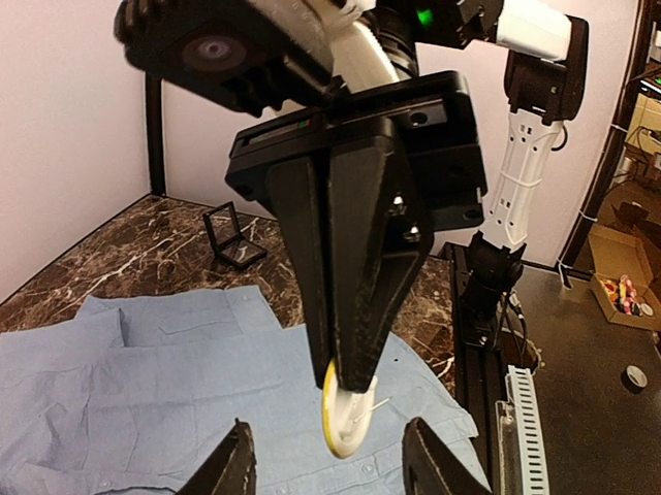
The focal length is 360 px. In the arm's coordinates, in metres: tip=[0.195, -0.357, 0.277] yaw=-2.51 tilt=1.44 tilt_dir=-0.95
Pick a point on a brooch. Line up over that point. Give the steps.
Brooch: at (340, 421)
Spot straight below the gripper: (327, 447)
Gap right in the picture ~ 0.004 m
Gap up in the picture ~ 0.009 m
Picture right, in the arm's axes = (cos(yaw), sin(yaw)) = (cos(-2.51), sin(-2.51)) = (-0.807, -0.590)
Picture up, in the arm's axes = (-sin(yaw), cos(yaw)) = (0.590, -0.807)
Move = gap right * picture right + gap up * picture up = 0.004 * (-0.807, -0.590) + 0.009 * (0.590, -0.807) = (0.002, -0.010) m
New position = tip + move = (0.195, -0.357) + (0.002, -0.010) = (0.197, -0.367) m
Length of the move = sqrt(0.002**2 + (-0.010)**2) = 0.010 m
Lined up before moving (within 0.02 m)? 0.010 < 0.02, so yes
